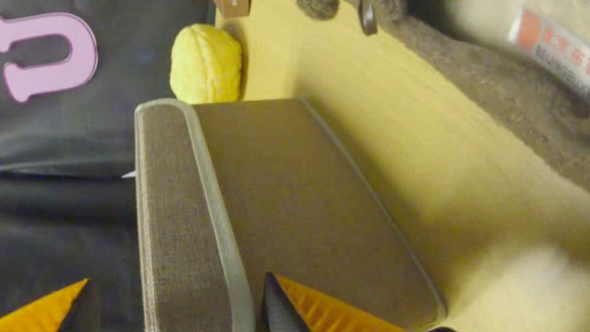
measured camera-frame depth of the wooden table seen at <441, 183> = 21.0cm.
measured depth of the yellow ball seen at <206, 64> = 47.1cm.
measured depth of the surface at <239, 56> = 50.1cm.
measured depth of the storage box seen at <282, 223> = 19.9cm.
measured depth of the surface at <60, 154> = 96.4cm.
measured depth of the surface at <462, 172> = 19.3cm.
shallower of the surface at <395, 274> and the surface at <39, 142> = The surface at <395, 274>.
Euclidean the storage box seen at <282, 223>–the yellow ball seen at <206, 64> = 36.7cm.
